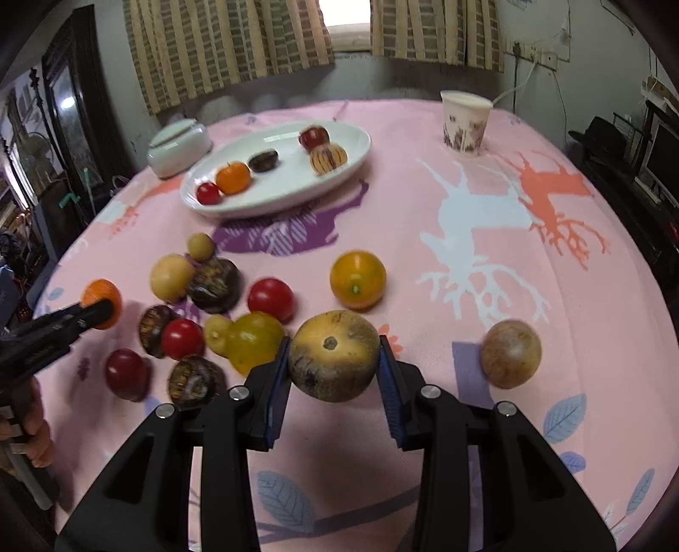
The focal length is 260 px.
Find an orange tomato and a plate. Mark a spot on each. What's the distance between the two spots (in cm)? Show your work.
Orange tomato: at (357, 274), depth ≈ 15.8 cm
Plate: at (281, 194), depth ≈ 22.2 cm
Difference in the image plane ≈ 9.5 cm
Depth difference = 22.2 − 15.8 = 6.4 cm
Distance = √(difference in the image plane² + depth difference²) = √(9.5² + 6.4²) = 11.5 cm
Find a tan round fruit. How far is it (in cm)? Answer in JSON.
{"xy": [510, 347], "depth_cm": 11.7}
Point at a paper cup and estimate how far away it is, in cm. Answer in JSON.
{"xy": [465, 112], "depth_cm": 24.7}
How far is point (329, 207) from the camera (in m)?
0.256
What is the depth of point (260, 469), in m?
0.116
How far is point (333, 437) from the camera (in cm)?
12.6
